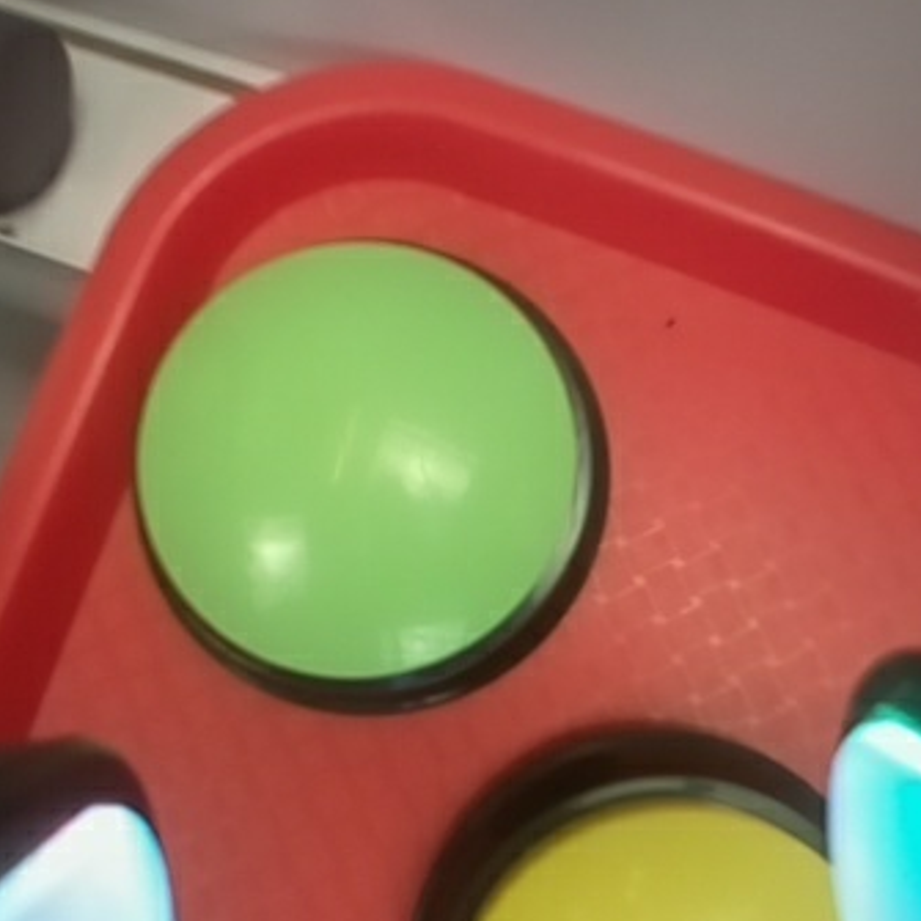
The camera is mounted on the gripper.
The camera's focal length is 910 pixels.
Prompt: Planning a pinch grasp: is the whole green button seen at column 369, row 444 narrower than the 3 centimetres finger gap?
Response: Nope

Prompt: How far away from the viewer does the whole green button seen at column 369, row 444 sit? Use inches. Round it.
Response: 6

